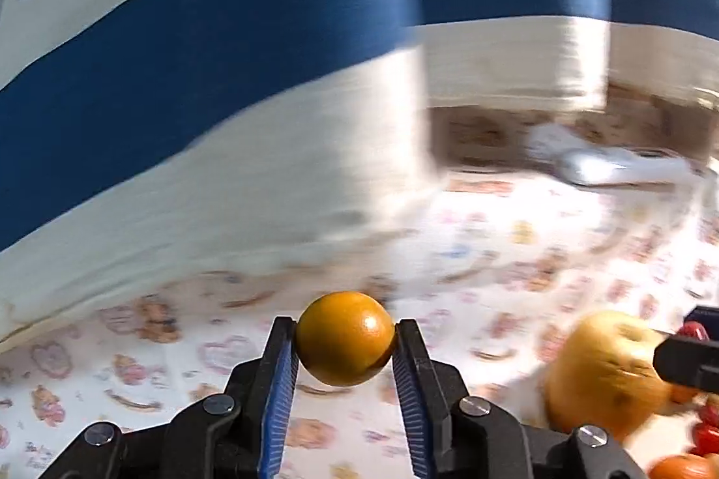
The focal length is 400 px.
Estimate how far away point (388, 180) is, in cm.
11.0
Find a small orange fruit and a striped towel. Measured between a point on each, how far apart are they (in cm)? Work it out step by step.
Small orange fruit: pixel (344, 333), depth: about 10.6 cm
Striped towel: pixel (131, 42), depth: about 11.8 cm
Gap in the image plane: about 12.2 cm
Depth gap = 11.8 - 10.6 = 1.2 cm
Total distance = sqrt(gap in the image plane^2 + depth gap^2) = sqrt(12.2^2 + 1.2^2) = 12.3 cm
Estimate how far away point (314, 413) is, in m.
0.25
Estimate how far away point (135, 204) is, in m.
0.14
